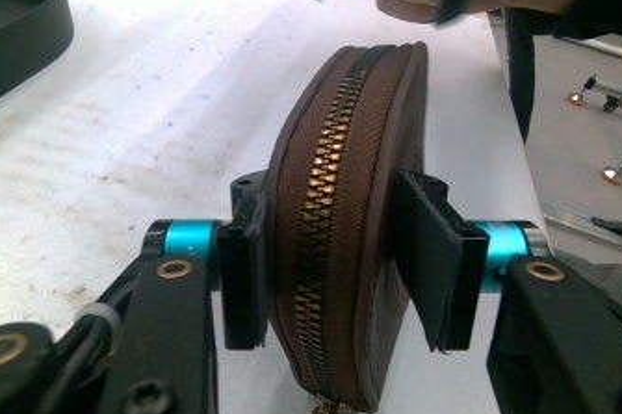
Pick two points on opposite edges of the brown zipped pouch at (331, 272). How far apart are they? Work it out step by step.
Real span ~ 9.0 cm
Endpoints: (318, 396), (357, 47)
Span in pixels = sqrt((357 - 318)**2 + (396 - 47)**2) = 351 px
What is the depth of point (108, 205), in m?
0.165
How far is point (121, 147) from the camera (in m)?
0.189
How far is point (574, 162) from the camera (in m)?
1.519
